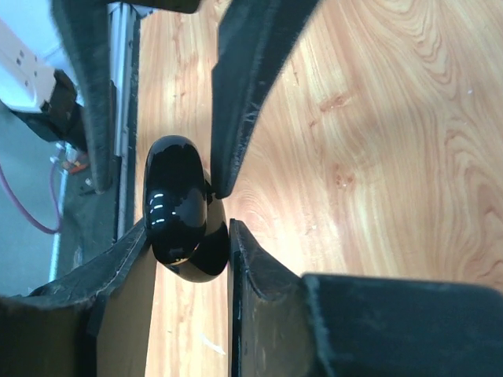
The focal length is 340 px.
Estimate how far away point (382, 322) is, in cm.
3.2
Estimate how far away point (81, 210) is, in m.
0.530
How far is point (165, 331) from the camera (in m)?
0.385
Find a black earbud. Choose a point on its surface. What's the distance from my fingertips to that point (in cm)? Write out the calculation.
Where the fingertips would meet: pixel (188, 227), depth ≈ 14.9 cm
Black earbud: pixel (183, 210), depth ≈ 11.2 cm
Forward = object depth - fingertip depth = 11.2 - 14.9 = -3.7 cm
Right of the fingertips ≈ 0.0 cm
Down from the fingertips ≈ -1.0 cm
Distance = √(forward² + right² + down²) = √((-3.7)² + 0.0² + (-1.0)²) = 3.8 cm
